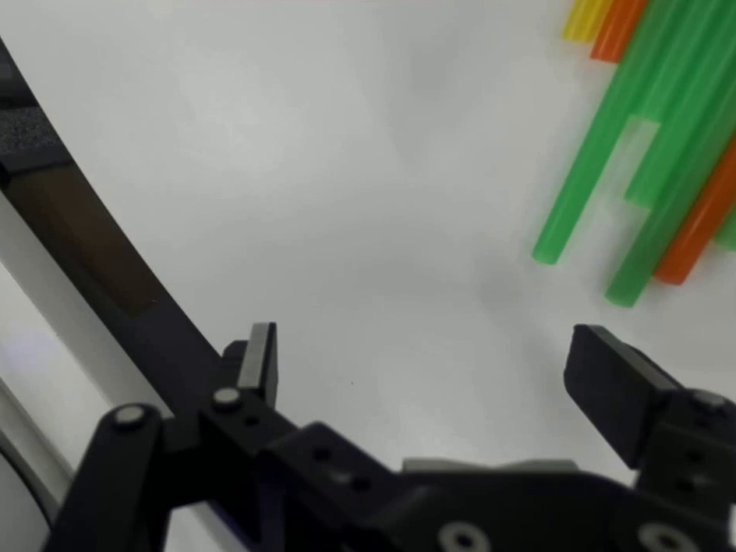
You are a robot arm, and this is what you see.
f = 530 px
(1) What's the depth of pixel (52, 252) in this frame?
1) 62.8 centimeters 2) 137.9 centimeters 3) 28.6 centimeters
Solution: 3
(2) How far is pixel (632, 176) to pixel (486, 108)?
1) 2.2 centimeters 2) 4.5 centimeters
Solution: 2
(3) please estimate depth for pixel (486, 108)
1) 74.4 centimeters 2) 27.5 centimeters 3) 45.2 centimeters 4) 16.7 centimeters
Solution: 4
